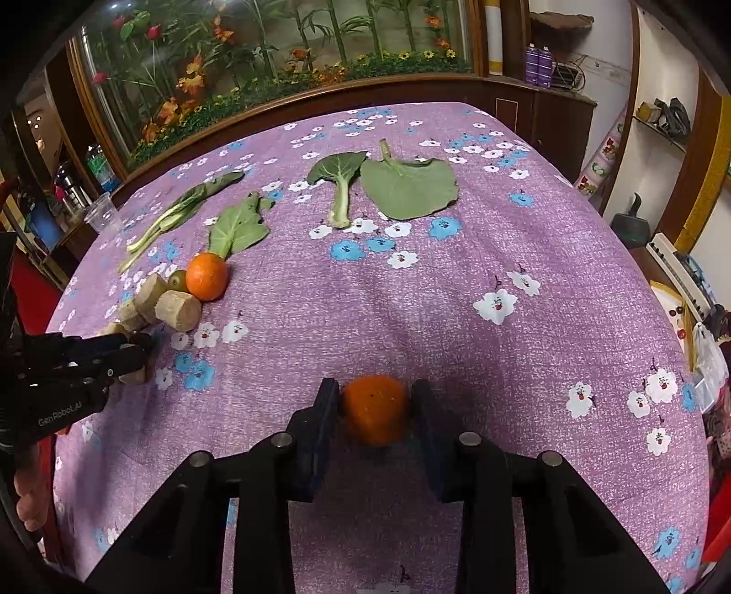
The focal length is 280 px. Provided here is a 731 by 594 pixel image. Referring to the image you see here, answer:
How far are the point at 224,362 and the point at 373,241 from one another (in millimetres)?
137

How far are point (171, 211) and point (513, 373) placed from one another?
43.9 cm

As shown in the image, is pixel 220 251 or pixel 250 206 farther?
pixel 250 206

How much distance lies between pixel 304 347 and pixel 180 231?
0.875 ft

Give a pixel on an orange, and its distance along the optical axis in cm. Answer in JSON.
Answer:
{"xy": [375, 409], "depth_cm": 11.1}

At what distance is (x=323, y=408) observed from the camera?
3.81 inches

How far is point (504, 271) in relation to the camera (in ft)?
0.57

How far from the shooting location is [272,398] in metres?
0.15

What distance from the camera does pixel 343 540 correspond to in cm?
9.9

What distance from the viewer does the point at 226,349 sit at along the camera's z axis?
170mm

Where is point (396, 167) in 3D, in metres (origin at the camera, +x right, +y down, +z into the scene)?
(0.024, -0.150, 0.258)

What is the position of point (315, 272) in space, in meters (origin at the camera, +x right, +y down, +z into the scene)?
(-0.042, -0.030, 0.200)

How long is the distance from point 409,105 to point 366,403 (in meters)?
0.54

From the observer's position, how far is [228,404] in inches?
5.78

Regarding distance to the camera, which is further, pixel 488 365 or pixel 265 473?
pixel 488 365

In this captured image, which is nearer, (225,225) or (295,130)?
(225,225)

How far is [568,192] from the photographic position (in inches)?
8.46

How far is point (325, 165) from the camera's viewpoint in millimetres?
294
